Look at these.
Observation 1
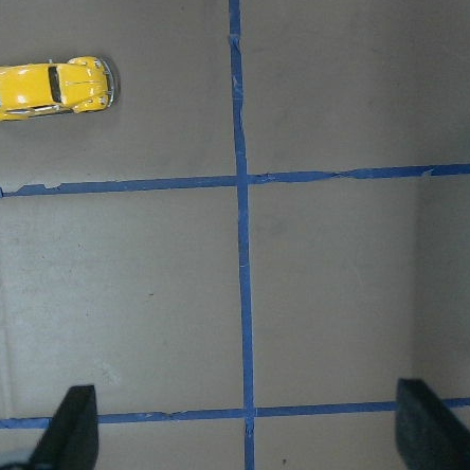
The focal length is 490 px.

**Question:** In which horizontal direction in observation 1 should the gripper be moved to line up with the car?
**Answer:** left

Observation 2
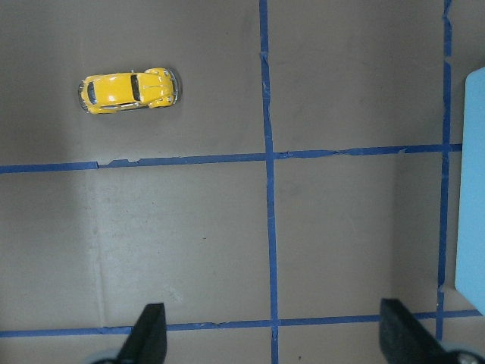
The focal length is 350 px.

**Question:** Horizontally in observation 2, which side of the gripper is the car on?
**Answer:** left

